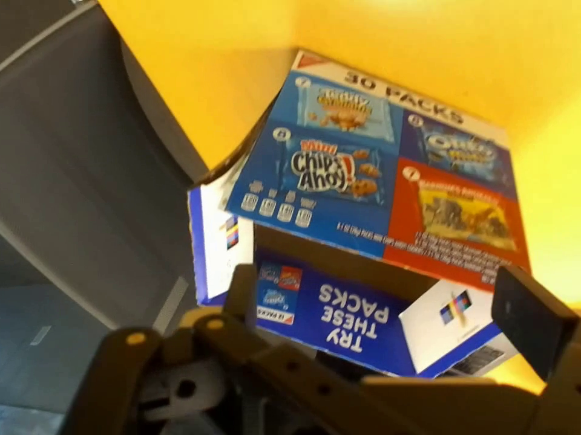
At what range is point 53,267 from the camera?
0.601 metres

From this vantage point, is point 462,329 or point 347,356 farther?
point 347,356

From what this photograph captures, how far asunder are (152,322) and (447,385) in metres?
0.705

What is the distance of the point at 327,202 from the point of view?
0.343 meters

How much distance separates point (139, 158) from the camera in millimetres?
731

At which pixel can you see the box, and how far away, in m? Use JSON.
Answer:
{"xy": [382, 175], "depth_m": 0.378}

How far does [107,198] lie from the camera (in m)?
0.670

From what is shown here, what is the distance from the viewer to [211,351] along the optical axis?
10.7cm

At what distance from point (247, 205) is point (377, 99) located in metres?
0.209

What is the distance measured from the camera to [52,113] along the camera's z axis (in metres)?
0.569

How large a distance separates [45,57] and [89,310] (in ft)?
1.147

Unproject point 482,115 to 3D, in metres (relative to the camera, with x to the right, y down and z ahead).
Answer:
(0.209, -0.111, 0.484)

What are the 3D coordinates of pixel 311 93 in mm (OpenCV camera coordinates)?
(20, -119, 429)

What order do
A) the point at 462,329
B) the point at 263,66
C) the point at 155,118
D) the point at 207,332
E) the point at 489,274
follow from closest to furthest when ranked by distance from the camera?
the point at 207,332 → the point at 489,274 → the point at 462,329 → the point at 263,66 → the point at 155,118

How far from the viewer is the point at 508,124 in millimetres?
484

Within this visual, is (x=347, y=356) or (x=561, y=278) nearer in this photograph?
(x=347, y=356)

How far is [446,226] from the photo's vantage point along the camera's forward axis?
0.356 meters

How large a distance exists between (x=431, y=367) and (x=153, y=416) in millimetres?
379
